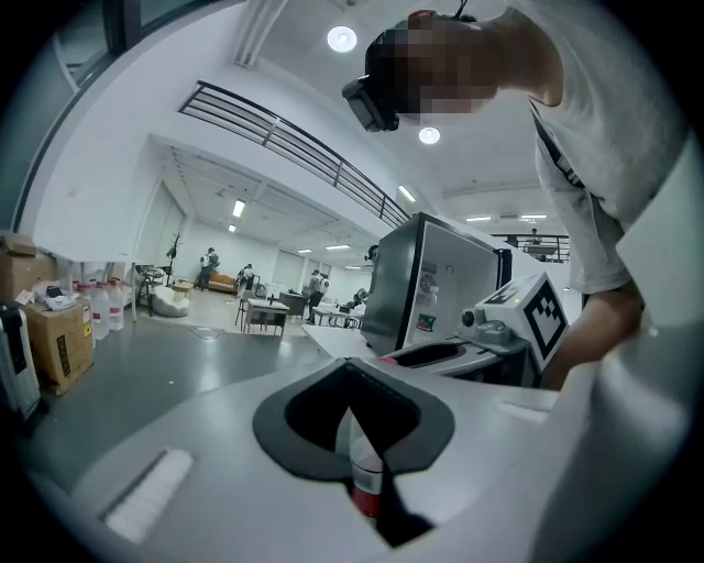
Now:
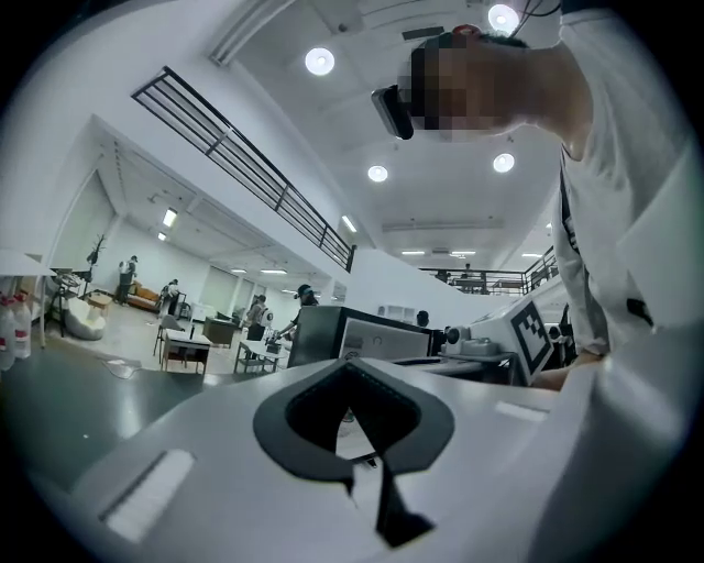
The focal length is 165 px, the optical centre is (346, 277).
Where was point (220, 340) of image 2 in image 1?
[293, 312]
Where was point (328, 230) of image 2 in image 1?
[387, 200]
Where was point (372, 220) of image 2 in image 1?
[431, 187]
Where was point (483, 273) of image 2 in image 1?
[556, 238]
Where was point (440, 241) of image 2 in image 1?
[506, 204]
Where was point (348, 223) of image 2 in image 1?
[405, 193]
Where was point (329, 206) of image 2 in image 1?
[385, 176]
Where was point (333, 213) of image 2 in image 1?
[390, 184]
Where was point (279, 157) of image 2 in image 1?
[329, 137]
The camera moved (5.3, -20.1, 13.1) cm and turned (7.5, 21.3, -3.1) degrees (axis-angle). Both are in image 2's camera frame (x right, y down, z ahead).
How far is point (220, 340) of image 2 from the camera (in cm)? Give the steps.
In image 1: (293, 312)
Lens distortion: too large to triangulate
Estimated depth ≈ 395.7 cm
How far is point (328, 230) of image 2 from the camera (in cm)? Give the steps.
In image 1: (387, 200)
Lens distortion: small
Without the rotation = (387, 200) rotated by (-7.5, -21.3, 3.1) degrees = (327, 227)
Disparity in y = 227 − 230 = -3 px, too small to triangulate
Estimated depth ≈ 479.7 cm
